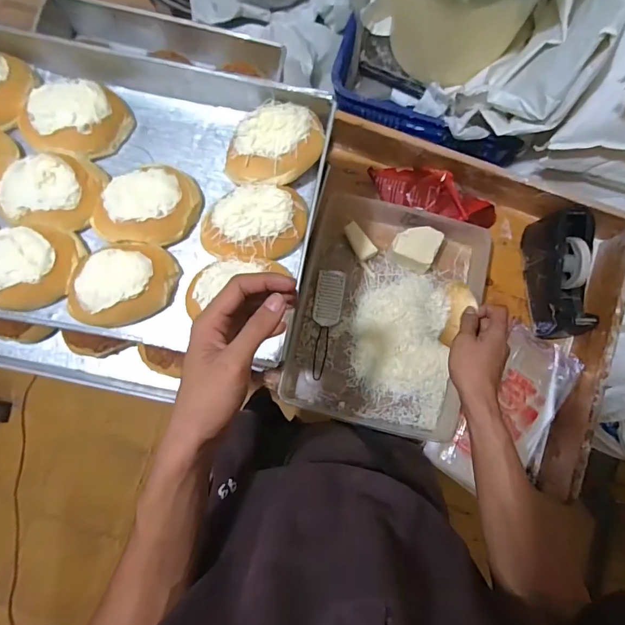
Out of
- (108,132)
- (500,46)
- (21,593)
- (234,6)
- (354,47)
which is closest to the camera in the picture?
(108,132)

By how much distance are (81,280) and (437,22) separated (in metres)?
0.718

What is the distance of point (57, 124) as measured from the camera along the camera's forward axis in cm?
52.1

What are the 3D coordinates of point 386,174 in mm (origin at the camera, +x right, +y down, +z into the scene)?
(130, -240, 730)

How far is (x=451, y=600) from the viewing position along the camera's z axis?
311 mm

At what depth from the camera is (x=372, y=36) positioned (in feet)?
2.982

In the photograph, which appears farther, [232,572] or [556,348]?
[556,348]

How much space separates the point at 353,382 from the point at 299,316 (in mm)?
148

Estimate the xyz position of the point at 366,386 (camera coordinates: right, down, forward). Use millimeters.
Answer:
(94, 128, 715)

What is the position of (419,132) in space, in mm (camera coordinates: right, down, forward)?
(229, -383, 896)

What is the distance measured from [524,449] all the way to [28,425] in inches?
62.61

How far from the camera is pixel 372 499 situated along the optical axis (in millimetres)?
392

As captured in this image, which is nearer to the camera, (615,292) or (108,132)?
(108,132)

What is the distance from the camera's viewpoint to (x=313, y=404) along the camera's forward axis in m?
0.706

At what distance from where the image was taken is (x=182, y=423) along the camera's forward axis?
311 mm

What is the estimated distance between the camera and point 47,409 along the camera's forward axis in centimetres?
152.4

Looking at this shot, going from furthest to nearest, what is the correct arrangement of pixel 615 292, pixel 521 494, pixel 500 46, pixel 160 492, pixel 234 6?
pixel 234 6 > pixel 500 46 > pixel 615 292 > pixel 521 494 > pixel 160 492

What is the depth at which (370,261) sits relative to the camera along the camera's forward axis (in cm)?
75.0

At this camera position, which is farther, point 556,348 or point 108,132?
point 556,348

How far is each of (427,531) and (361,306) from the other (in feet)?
1.347

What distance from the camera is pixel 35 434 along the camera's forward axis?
59.55 inches

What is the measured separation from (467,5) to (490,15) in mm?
46

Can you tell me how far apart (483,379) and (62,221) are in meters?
0.546
